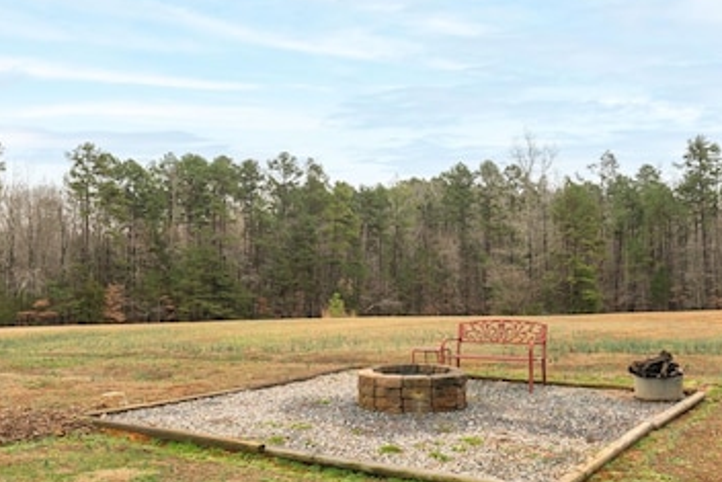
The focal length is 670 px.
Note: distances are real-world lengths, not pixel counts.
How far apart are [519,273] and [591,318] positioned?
17.4 meters

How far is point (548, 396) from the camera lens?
1011 cm

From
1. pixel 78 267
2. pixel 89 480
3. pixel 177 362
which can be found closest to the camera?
pixel 89 480

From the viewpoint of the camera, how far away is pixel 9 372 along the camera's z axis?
14.3m

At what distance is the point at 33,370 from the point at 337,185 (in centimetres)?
4272

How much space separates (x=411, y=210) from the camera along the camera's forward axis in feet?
200

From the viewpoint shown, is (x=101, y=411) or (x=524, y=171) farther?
(x=524, y=171)

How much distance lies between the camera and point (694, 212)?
55369 millimetres

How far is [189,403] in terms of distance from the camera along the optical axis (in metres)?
10.0

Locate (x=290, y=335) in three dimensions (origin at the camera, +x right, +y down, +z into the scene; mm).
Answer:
(-2615, 3508, 24792)

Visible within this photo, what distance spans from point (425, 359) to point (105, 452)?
29.1 feet

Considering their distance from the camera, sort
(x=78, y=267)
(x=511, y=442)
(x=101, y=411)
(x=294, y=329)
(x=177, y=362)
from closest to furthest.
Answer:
(x=511, y=442) < (x=101, y=411) < (x=177, y=362) < (x=294, y=329) < (x=78, y=267)

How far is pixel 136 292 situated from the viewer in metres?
50.6

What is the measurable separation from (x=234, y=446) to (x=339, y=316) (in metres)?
35.2

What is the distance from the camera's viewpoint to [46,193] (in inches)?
2169

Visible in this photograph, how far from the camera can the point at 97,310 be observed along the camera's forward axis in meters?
48.1

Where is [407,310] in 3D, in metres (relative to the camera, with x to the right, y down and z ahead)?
(3.90, 5.88, 56.01)

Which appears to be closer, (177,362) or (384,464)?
(384,464)

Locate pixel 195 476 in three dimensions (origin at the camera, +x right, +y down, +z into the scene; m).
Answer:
(-1.52, 2.17, 6.16)

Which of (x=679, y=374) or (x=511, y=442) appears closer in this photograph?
(x=511, y=442)

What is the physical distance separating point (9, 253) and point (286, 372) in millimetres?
45971

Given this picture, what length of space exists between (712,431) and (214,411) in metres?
6.35

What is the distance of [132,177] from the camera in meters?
54.4
